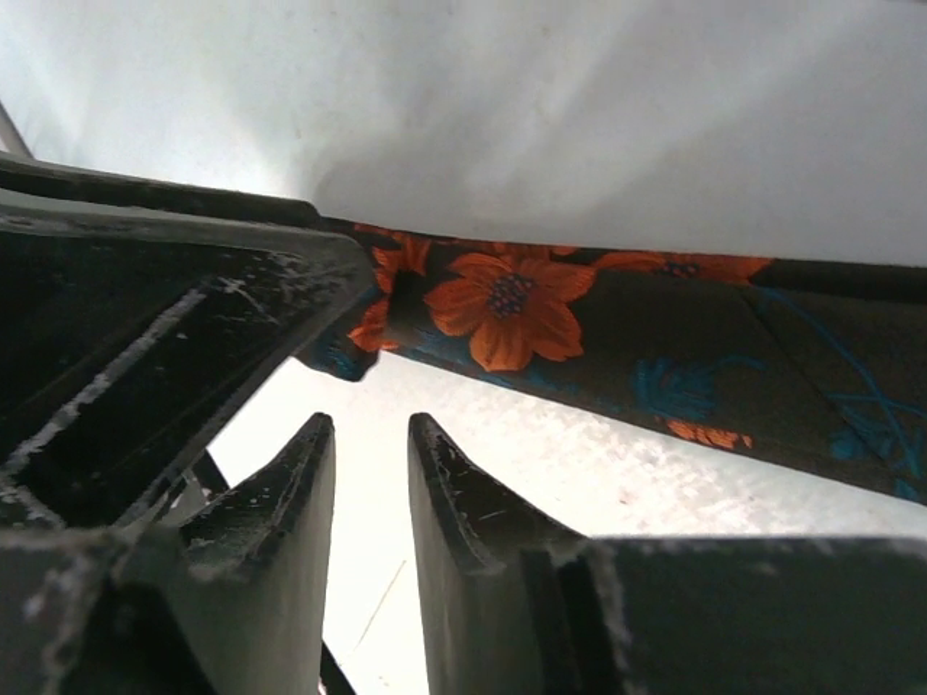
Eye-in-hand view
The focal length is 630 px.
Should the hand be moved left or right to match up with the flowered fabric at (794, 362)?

right

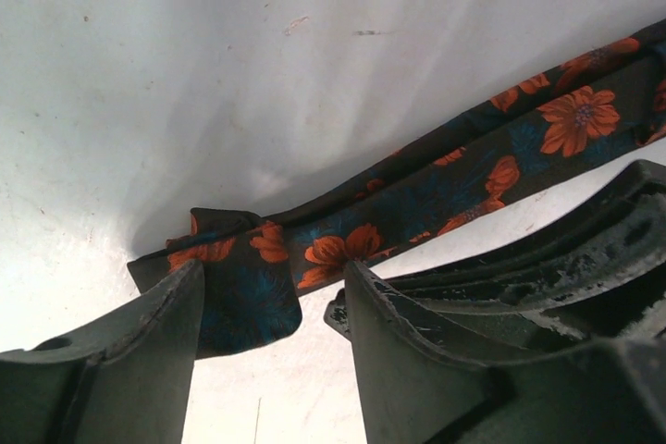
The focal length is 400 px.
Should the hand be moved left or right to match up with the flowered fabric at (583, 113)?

right

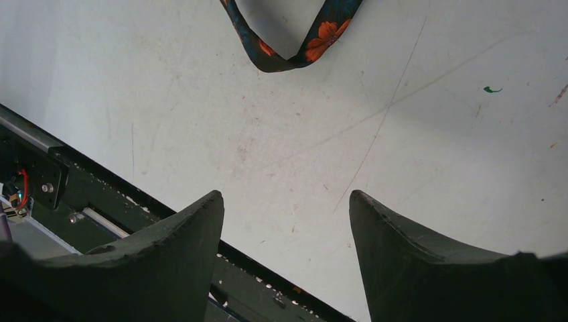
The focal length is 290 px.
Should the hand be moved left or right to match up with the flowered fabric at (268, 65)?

left

